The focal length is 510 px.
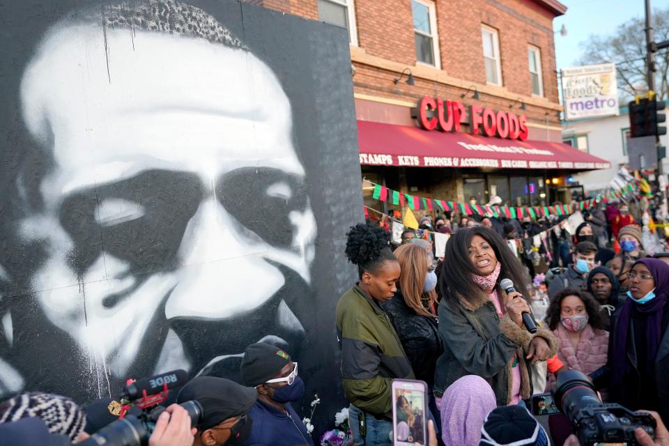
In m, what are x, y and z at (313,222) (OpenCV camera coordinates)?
(-0.19, 0.00, 4.66)

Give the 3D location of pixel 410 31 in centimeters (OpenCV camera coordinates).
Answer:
(170, -429, 1152)

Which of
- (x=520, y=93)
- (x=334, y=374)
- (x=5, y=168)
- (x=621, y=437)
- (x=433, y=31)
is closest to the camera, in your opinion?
(x=621, y=437)

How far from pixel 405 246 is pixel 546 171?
1568 cm

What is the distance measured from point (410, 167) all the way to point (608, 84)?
995 centimetres

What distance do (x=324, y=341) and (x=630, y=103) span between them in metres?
11.2

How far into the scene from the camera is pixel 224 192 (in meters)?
3.99

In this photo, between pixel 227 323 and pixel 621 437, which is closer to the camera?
pixel 621 437

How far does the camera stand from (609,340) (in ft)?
11.9

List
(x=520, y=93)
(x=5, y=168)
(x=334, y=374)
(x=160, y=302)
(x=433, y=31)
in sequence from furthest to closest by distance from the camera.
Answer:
(x=520, y=93)
(x=433, y=31)
(x=334, y=374)
(x=160, y=302)
(x=5, y=168)

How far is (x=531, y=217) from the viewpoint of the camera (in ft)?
41.7

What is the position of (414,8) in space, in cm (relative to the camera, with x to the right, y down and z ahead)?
(187, -500, 1194)

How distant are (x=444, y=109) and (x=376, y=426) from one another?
1031 cm

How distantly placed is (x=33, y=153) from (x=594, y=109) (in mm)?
18698

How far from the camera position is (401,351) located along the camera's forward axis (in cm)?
308

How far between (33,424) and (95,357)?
2014mm

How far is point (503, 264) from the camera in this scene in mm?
2955

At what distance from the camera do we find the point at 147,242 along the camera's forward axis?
11.5 ft

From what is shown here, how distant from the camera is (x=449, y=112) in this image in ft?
40.5

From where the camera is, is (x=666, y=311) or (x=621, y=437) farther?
(x=666, y=311)

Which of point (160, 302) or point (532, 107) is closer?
point (160, 302)

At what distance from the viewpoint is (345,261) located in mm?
4875

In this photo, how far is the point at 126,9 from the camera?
3557mm
